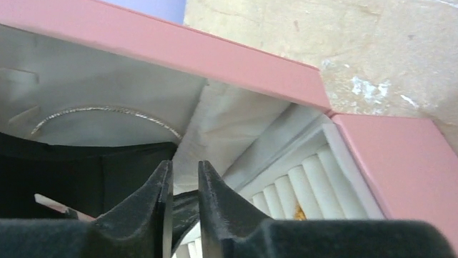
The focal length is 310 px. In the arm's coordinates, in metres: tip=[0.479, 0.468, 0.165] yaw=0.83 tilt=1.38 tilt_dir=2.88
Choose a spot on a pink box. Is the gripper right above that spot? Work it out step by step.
Pink box: at (32, 46)
Going straight down, the gripper lands at: (304, 168)
Error right in the image ≈ -0.009 m
Error up in the image ≈ 0.053 m
Image right, in the arm's axes = (cos(yaw), sin(yaw)) = (cos(0.83), sin(0.83)) = (0.675, 0.738)
Image up, in the arm's axes = (-sin(yaw), cos(yaw)) = (-0.738, 0.675)
Move = error right * image right + error up * image up = -0.009 * (0.675, 0.738) + 0.053 * (-0.738, 0.675) = (-0.045, 0.029) m
Goal = tip + move = (0.479, 0.468) + (-0.045, 0.029) = (0.434, 0.497) m
Distance to move = sqrt((-0.045)^2 + 0.029^2) = 0.054 m
Lined up (within 0.02 m)? 0.054 >= 0.02, so no
